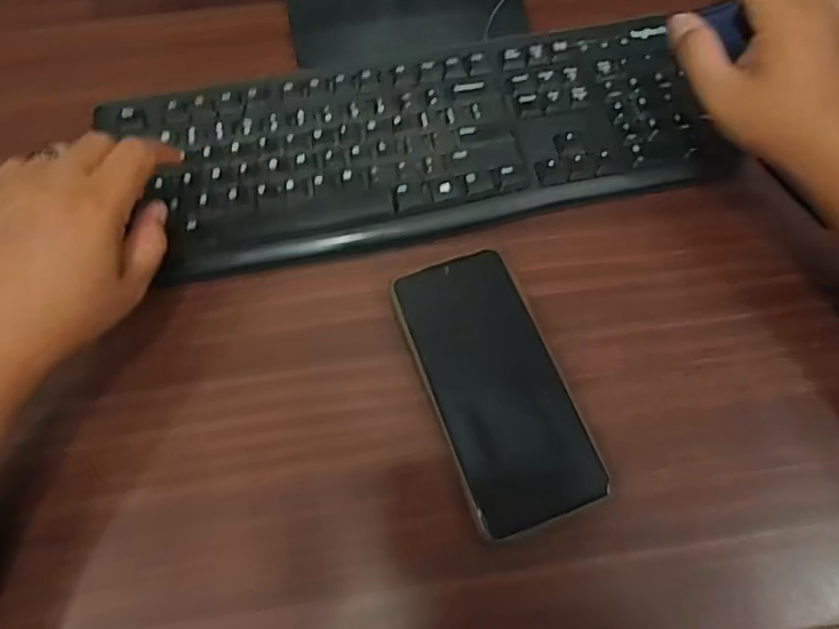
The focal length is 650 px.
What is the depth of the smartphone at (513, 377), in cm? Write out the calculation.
Opposite edges: (448, 260), (551, 521)
True size across the line of sight: about 16.4 cm
Size in pixels = sqrt((551 - 448)^2 + (521 - 260)^2) = 281 px
Distance = focal length * true size / size in pixels = 650 * 16.4 / 281 = 37.9 cm
